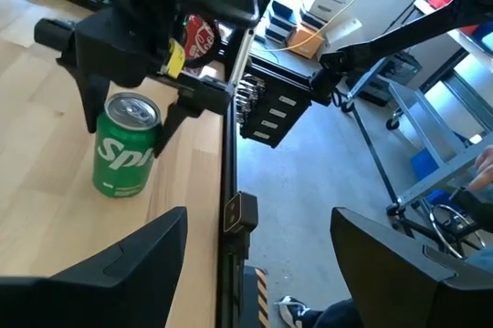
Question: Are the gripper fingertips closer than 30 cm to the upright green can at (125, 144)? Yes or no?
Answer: Yes

